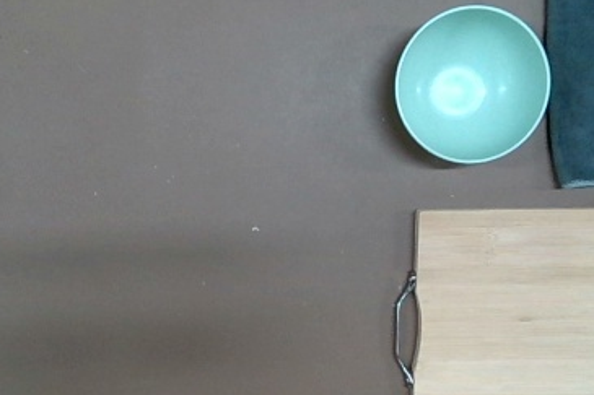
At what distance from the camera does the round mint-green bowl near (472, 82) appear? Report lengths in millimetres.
577 millimetres
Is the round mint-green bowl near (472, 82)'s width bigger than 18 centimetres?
No
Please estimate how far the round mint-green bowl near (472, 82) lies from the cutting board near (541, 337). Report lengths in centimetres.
25.5 centimetres
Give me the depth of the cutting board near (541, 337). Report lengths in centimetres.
61.1 centimetres
